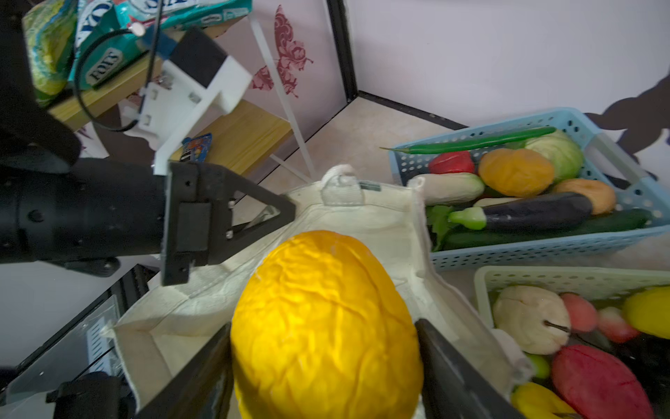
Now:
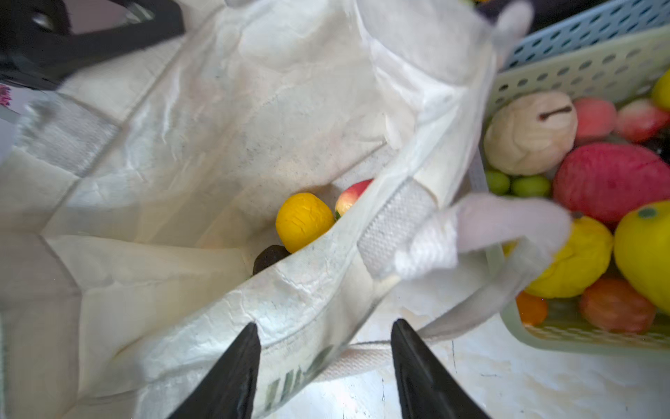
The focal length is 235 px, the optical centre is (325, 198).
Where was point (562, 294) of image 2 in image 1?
out of view
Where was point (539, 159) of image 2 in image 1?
[542, 349]
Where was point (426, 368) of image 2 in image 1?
on the gripper
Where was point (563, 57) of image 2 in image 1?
[557, 269]
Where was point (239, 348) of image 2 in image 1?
on the gripper
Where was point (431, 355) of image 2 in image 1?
on the gripper
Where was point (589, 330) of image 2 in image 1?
out of view
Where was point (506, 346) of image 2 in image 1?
out of view
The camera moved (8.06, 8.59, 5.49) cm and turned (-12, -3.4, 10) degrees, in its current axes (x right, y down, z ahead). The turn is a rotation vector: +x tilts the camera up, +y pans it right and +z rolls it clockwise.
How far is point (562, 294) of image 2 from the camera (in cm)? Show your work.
In image 1: out of view, so can't triangulate
Depth by eye: about 17.9 cm
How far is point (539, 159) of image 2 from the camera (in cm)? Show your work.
In image 1: (542, 349)
Lens distortion: small, but non-square pixels can throw off triangulation
Depth by eye: about 20.7 cm
